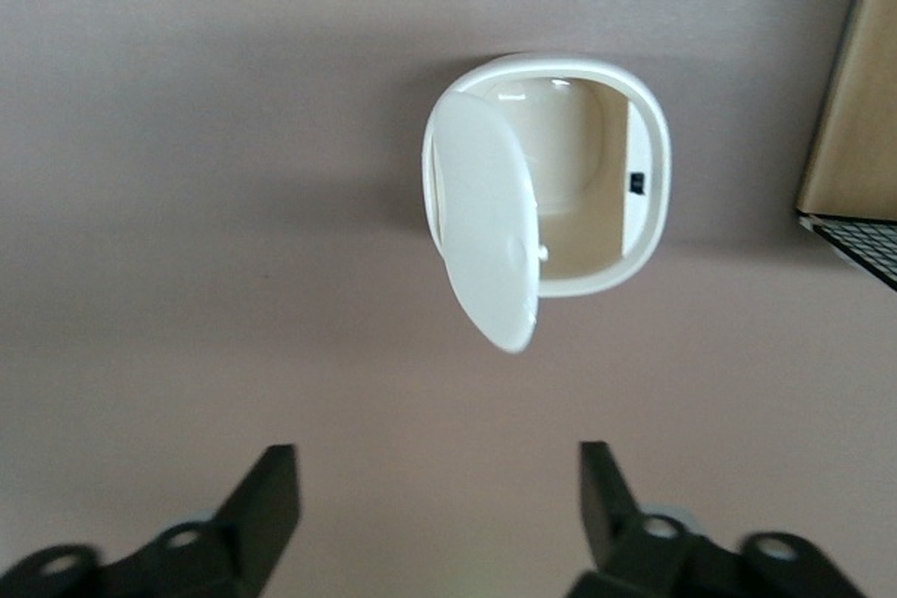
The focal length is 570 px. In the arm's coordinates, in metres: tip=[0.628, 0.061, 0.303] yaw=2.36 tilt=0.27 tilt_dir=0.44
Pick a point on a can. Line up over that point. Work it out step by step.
Can: at (569, 182)
Spot straight below the gripper: (482, 270)
Gap right in the image ≈ 0.049 m
Gap up in the image ≈ -0.010 m, ignoring height (the point only appears above the landing spot because of the viewpoint)
Image right, in the arm's axes = (cos(yaw), sin(yaw)) = (cos(2.36), sin(2.36)) = (-0.710, 0.704)
Image up, in the arm's axes = (-sin(yaw), cos(yaw)) = (-0.704, -0.710)
Move = gap right * image right + gap up * image up = 0.049 * (-0.710, 0.704) + (-0.010) * (-0.704, -0.710) = (-0.028, 0.042) m
Target = tip + move = (0.628, 0.061) + (-0.028, 0.042) = (0.600, 0.103) m
Length of the move = sqrt((-0.028)^2 + 0.042^2) = 0.050 m
Lined up already (within 0.02 m)? 0.050 >= 0.02, so no
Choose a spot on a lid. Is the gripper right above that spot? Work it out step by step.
Lid: at (486, 223)
Spot straight below the gripper: (482, 270)
Gap right in the image ≈ 0.002 m
Gap up in the image ≈ 0.022 m
Image right, in the arm's axes = (cos(yaw), sin(yaw)) = (cos(2.36), sin(2.36)) = (-0.710, 0.704)
Image up, in the arm's axes = (-sin(yaw), cos(yaw)) = (-0.704, -0.710)
Move = gap right * image right + gap up * image up = 0.002 * (-0.710, 0.704) + 0.022 * (-0.704, -0.710) = (-0.017, -0.014) m
Target = tip + move = (0.628, 0.061) + (-0.017, -0.014) = (0.611, 0.047) m
Length of the move = sqrt((-0.017)^2 + (-0.014)^2) = 0.022 m
Lined up (within 0.02 m)? 0.022 >= 0.02, so no
